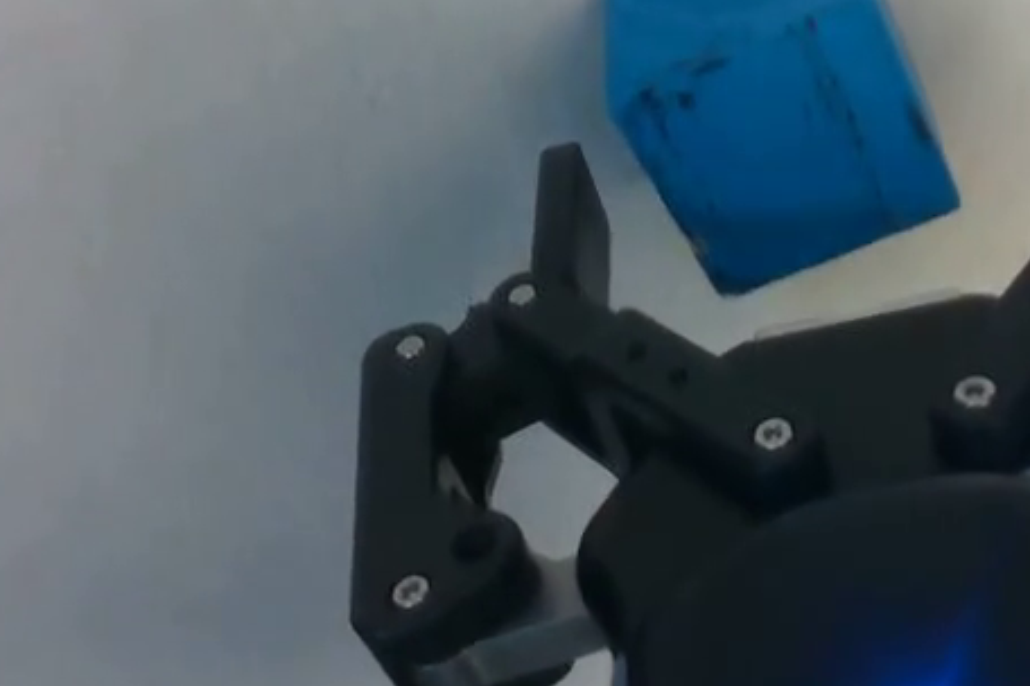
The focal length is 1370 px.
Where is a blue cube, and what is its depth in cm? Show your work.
Position in the image: (775, 82)
Opposite edges: (629, 145), (897, 38)
Apparent size = √((897 − 629)² + (145 − 38)²) = 289 px
Real size ≈ 4.9 cm
Distance from the camera = focal length × real size ÷ apparent size = 1370 × 4.9 ÷ 289 = 23.2 cm
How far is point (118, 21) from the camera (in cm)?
28.1
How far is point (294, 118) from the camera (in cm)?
29.6
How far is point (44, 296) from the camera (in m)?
0.323
